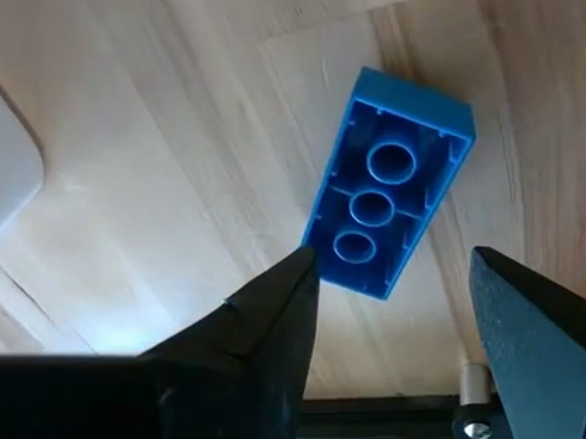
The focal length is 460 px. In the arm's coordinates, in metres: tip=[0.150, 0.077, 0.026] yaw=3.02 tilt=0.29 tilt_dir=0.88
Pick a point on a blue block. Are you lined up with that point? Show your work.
Blue block: pixel (386, 180)
Where the gripper would land: (409, 215)
Offset right in the image ~ -0.007 m
Offset up in the image ~ 0.011 m
Image right, in the arm's axes = (cos(yaw), sin(yaw)) = (cos(3.02), sin(3.02)) = (-0.993, 0.121)
Image up, in the arm's axes = (-sin(yaw), cos(yaw)) = (-0.121, -0.993)
Move = offset right * image right + offset up * image up = -0.007 * (-0.993, 0.121) + 0.011 * (-0.121, -0.993) = (0.006, -0.012) m
Target = tip + move = (0.150, 0.077) + (0.006, -0.012) = (0.156, 0.065) m
Distance to move = sqrt(0.006**2 + (-0.012)**2) = 0.013 m
Lined up (within 0.02 m)? 0.013 < 0.02, so yes
